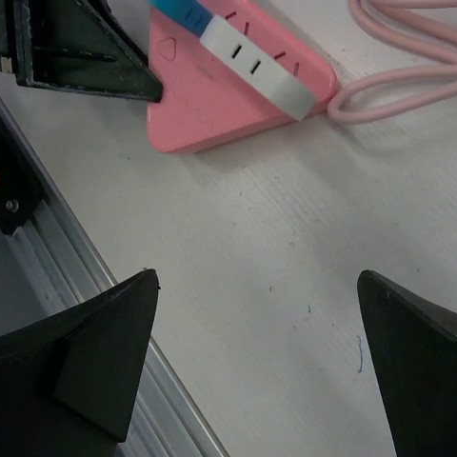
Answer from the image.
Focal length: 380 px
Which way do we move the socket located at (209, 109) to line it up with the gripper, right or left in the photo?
right
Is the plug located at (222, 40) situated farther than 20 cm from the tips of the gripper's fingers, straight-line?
no
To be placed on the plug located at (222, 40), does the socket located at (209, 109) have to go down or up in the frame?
up
